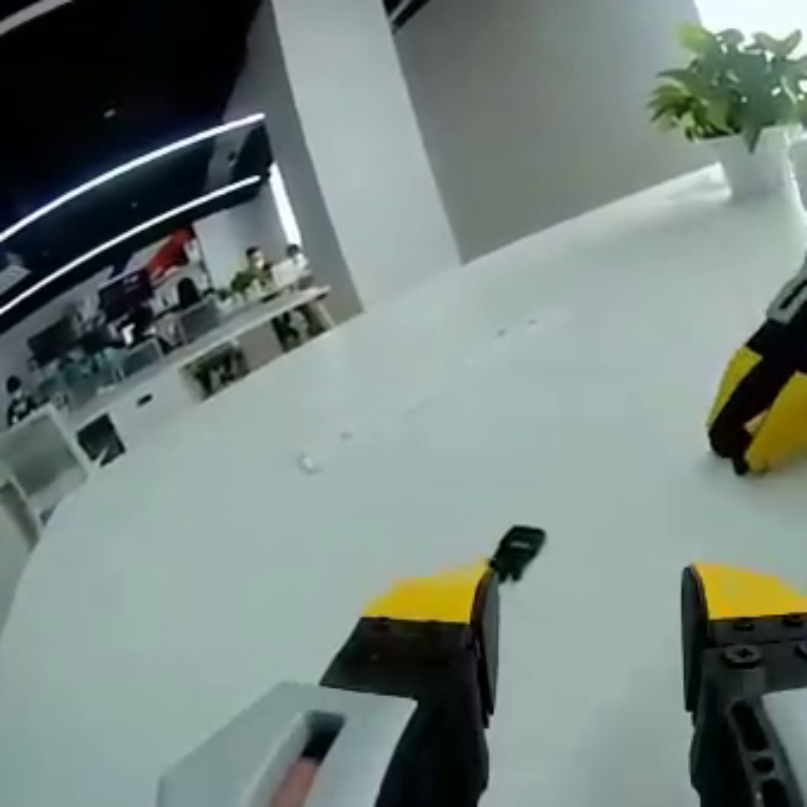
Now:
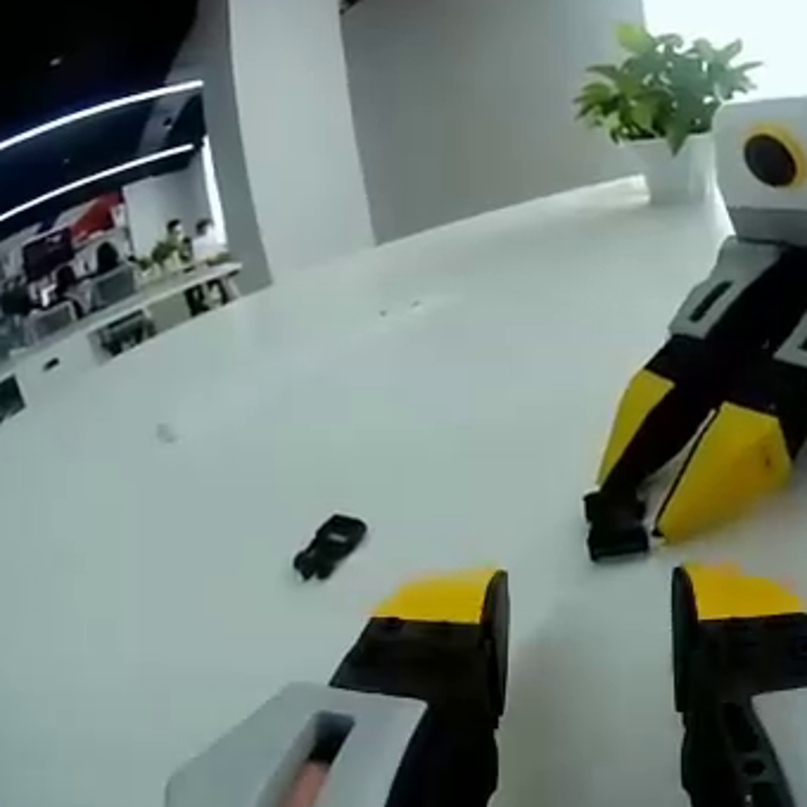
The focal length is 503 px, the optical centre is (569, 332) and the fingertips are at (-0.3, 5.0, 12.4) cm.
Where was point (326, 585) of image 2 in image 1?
[517, 585]
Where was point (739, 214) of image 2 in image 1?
out of view
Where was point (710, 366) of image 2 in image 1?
[789, 344]
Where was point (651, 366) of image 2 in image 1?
[749, 344]
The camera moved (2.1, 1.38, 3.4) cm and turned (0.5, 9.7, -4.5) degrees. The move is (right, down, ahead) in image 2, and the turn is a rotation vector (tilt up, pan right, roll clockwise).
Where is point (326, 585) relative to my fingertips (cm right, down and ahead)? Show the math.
Same point in image 1: (517, 585)
Lens distortion: too large to triangulate
Depth ≈ 14.8 cm
Right of the camera ≈ -8.7 cm
Down from the camera ≈ 9.0 cm
Offset = (right, down, depth) − fingertips = (-8.7, 9.0, 14.8) − (-0.3, 5.0, 12.4) = (-8.4, 4.0, 2.4) cm
Between the fingers? no
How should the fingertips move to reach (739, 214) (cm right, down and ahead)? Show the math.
Same point in image 1: out of view, so can't triangulate
Depth ≈ 20.7 cm
Right of the camera ≈ 7.4 cm
Down from the camera ≈ -5.1 cm
Offset = (right, down, depth) − fingertips = (7.4, -5.1, 20.7) − (-0.3, 5.0, 12.4) = (7.7, -10.1, 8.3) cm
Between the fingers? no
